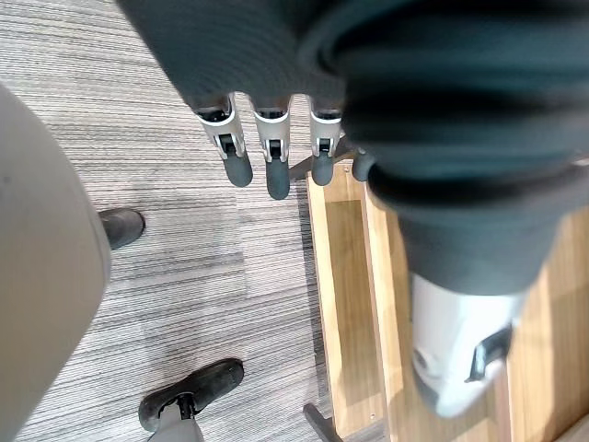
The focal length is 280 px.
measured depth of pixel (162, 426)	45cm
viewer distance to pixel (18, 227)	13cm
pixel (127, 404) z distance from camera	48cm
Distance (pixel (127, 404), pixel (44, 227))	48cm
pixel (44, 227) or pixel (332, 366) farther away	Pixel (332, 366)
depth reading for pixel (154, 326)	50cm
